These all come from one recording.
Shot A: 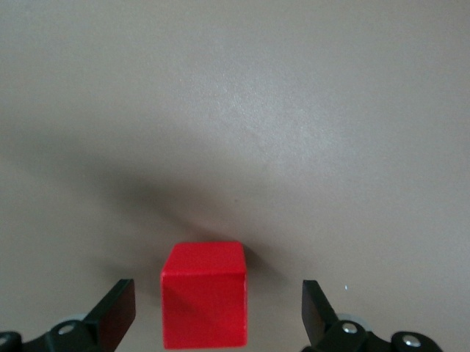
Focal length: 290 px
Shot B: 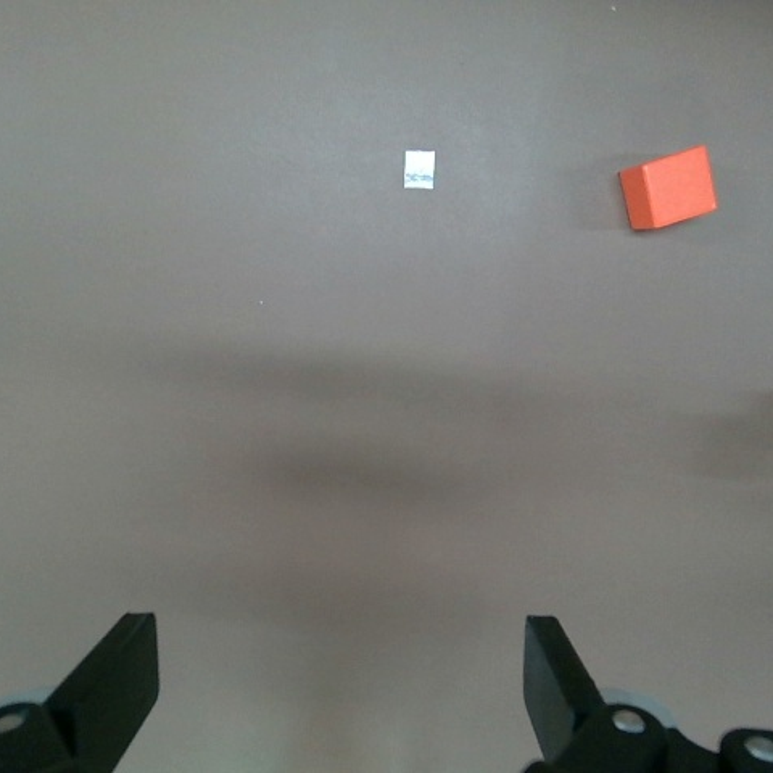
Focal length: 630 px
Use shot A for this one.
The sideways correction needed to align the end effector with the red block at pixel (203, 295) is 0.7 centimeters to the left.
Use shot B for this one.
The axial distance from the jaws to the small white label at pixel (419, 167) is 36.4 centimeters.
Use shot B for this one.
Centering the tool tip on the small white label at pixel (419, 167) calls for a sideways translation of 4.0 centimeters to the right.
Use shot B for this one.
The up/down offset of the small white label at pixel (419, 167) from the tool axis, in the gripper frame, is 21.5 centimeters up.
